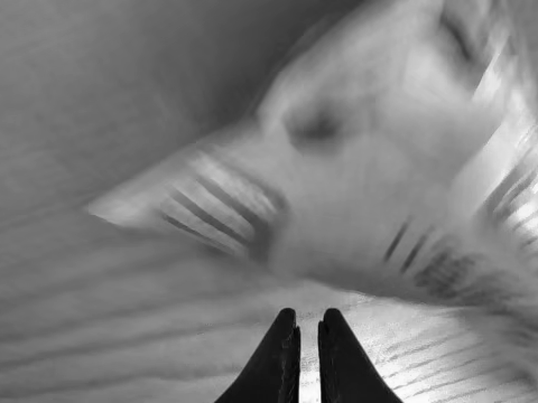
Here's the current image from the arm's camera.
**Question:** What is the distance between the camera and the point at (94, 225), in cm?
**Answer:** about 14.8 centimeters

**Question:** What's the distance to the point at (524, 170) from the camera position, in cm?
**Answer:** about 12.3 centimeters

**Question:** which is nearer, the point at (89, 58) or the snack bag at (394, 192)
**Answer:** the snack bag at (394, 192)

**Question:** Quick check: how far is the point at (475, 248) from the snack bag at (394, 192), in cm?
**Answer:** about 3.5 centimeters

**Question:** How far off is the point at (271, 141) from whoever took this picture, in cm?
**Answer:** about 13.3 centimeters

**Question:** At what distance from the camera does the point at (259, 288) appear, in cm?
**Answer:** about 14.0 centimeters

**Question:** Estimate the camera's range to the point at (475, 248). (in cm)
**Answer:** about 12.4 centimeters

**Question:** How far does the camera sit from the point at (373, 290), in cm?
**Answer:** about 12.9 centimeters

